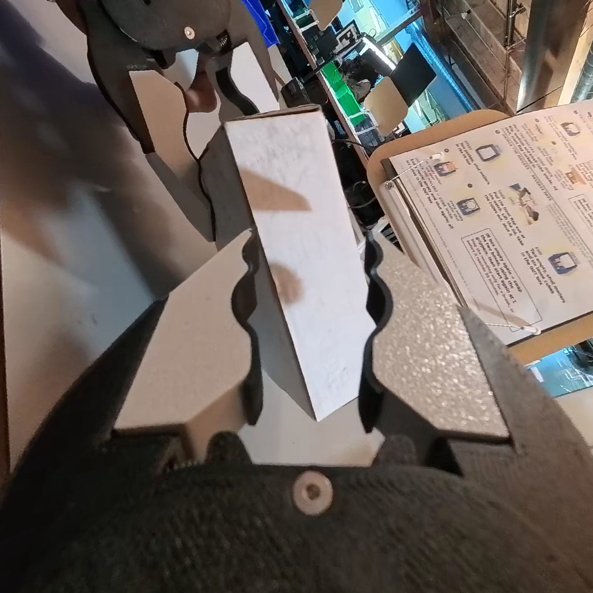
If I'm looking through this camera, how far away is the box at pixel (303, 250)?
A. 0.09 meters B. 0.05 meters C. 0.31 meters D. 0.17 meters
D. 0.17 meters

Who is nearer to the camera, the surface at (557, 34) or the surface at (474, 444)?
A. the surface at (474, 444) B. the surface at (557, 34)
A. the surface at (474, 444)

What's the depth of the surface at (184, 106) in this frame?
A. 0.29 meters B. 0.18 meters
B. 0.18 meters

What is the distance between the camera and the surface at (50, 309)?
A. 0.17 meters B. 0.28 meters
A. 0.17 meters

